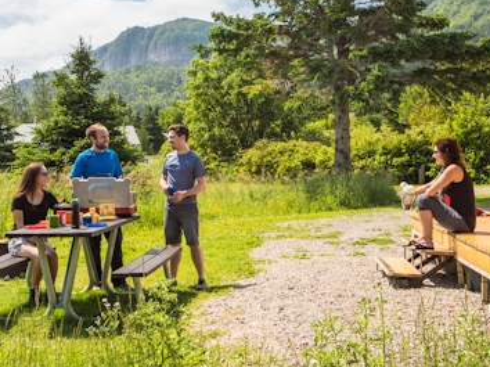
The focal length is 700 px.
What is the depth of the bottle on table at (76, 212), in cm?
659.4
